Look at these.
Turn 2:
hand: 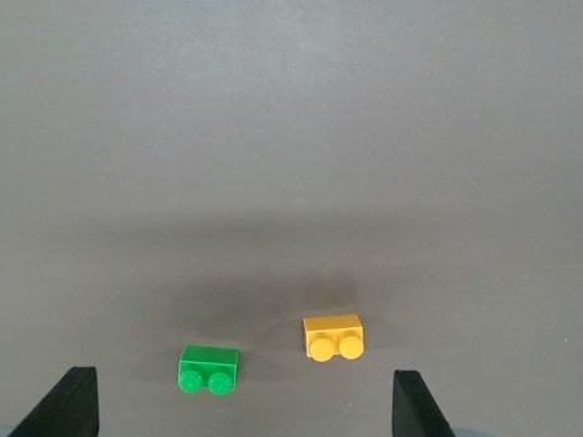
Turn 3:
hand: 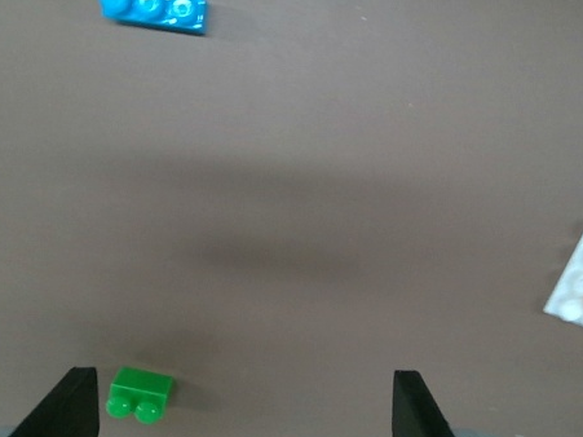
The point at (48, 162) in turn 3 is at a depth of 53.1 centimetres.
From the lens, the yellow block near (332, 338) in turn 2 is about 55.2 centimetres away.
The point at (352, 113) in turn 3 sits 52.8 centimetres from the camera.
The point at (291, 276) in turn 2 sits 57.5 centimetres from the camera.
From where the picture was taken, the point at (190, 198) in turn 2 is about 55.1 centimetres away.
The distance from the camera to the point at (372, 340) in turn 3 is 59.7 centimetres.
